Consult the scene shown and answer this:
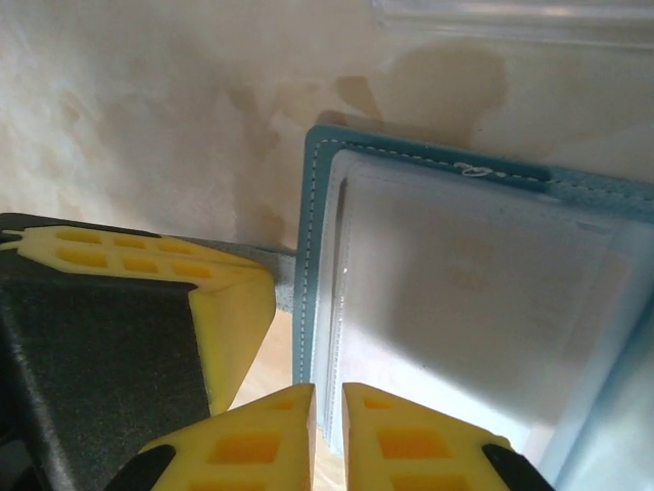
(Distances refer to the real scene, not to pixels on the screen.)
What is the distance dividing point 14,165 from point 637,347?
26.7cm

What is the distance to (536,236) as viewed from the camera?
0.081 m

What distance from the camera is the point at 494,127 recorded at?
0.276ft

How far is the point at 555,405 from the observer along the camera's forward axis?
8.8 cm

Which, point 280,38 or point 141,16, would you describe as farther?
point 141,16

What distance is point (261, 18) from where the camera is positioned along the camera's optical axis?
104 millimetres

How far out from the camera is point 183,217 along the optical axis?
15.0 cm

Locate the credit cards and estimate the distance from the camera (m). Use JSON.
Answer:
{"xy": [460, 297], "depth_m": 0.093}

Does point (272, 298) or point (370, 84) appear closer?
point (370, 84)

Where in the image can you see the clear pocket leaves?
(332, 308)

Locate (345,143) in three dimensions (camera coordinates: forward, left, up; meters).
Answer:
(0.102, -0.005, 0.027)

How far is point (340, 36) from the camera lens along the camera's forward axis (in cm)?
9.4

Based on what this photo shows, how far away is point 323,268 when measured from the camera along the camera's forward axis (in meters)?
0.114

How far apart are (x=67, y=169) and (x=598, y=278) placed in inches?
8.07

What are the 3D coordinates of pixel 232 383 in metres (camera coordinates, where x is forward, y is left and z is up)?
(0.100, 0.024, -0.033)

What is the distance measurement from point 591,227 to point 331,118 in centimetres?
6.4

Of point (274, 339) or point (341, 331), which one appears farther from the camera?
point (274, 339)

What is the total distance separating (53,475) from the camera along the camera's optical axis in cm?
8.1

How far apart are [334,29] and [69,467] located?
0.363 feet
